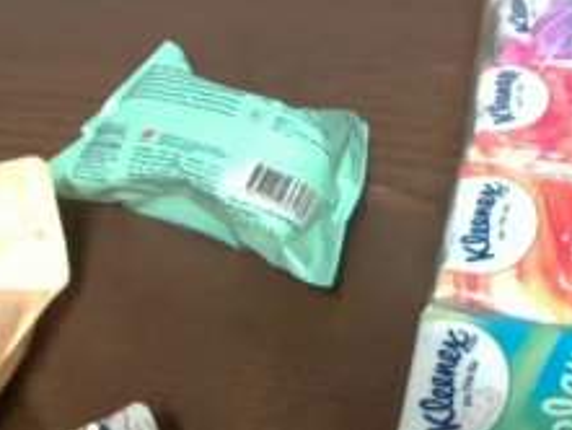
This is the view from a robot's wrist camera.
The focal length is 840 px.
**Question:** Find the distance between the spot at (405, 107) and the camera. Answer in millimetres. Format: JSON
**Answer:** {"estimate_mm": 370}

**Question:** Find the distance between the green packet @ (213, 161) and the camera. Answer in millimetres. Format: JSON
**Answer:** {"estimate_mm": 296}

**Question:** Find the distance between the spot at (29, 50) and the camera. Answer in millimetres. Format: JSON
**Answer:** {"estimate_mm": 435}

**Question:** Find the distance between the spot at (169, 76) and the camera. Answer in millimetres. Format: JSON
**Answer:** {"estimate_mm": 331}

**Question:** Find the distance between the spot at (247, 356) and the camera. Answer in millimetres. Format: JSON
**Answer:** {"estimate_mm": 284}

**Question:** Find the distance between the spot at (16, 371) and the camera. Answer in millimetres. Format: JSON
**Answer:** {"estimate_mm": 288}

